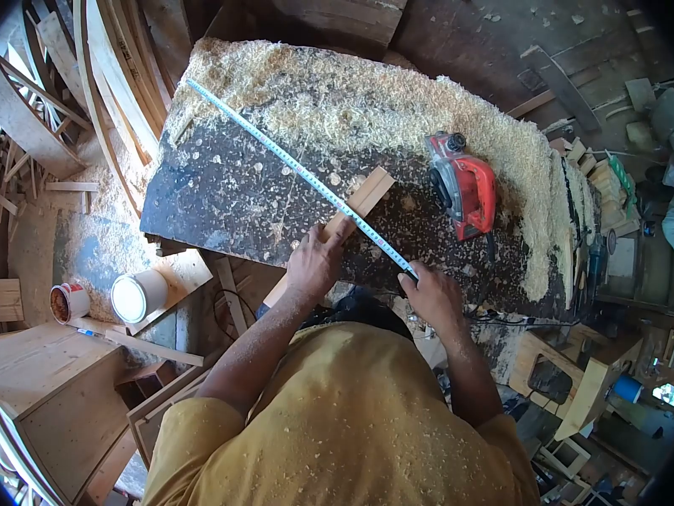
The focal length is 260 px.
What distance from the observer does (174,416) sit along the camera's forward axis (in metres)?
0.23

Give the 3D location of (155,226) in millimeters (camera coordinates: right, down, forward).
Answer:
(-467, -69, 546)

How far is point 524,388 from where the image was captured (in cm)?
134.1

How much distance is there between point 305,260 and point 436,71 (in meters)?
0.99

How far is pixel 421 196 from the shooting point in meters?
0.59

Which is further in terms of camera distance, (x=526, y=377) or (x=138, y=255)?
(x=526, y=377)

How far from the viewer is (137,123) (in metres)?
0.61

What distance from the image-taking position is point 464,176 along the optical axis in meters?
0.51

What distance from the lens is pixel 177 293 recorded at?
37.37 inches

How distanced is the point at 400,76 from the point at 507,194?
0.45 meters

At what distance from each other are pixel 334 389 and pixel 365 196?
0.33 meters

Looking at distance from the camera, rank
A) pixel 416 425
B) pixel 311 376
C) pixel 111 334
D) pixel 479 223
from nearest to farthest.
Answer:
1. pixel 416 425
2. pixel 311 376
3. pixel 479 223
4. pixel 111 334

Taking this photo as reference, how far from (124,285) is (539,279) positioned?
4.593 ft

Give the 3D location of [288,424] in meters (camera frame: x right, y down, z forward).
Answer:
(-0.043, 0.157, 0.196)

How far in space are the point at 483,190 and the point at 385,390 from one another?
426mm

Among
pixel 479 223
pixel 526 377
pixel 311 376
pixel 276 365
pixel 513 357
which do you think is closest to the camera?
pixel 311 376

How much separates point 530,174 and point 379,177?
1.794ft

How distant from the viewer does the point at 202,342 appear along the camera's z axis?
3.939ft

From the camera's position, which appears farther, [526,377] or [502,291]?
[526,377]

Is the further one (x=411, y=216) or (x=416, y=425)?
(x=411, y=216)

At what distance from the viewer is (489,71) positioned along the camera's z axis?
2.283 ft

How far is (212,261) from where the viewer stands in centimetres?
122.2

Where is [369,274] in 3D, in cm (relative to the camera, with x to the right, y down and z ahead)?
(7.4, 4.8, 59.2)
